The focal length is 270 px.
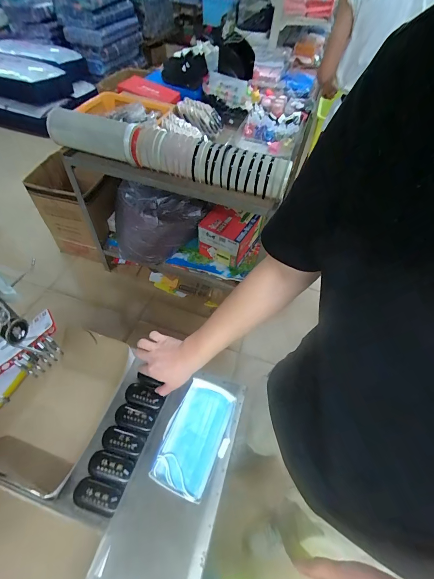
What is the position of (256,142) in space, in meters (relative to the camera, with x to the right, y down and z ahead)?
(0.203, -0.748, 1.387)

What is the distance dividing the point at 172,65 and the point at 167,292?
133.5 cm

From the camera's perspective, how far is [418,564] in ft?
1.136

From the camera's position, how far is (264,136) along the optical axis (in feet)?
4.611

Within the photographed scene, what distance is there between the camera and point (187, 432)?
0.526m

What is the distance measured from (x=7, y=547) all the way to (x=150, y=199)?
1358 mm

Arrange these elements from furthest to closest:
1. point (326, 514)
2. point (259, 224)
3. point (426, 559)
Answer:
point (259, 224) > point (326, 514) > point (426, 559)

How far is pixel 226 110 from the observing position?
5.007ft

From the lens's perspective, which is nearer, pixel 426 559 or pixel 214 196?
pixel 426 559

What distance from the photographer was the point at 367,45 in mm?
1116

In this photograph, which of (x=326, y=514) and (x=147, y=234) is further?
(x=147, y=234)

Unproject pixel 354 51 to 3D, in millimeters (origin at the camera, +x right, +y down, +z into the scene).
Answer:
(575, -992, 1138)

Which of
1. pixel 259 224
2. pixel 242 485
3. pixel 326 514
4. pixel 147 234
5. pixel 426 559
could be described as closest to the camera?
pixel 426 559

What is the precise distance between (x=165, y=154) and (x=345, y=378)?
0.949 m

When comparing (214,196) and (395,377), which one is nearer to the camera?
(395,377)

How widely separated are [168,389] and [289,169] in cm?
86.7

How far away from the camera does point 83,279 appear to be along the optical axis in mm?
1800

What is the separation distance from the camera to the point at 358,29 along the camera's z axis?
1103 mm

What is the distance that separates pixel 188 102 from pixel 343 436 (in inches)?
64.72

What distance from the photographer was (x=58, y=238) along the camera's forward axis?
167.2cm

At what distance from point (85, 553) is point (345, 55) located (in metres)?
1.752

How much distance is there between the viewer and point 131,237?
1.390m

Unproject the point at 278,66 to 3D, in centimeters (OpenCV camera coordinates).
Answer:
(45.3, -164.4, 201.3)
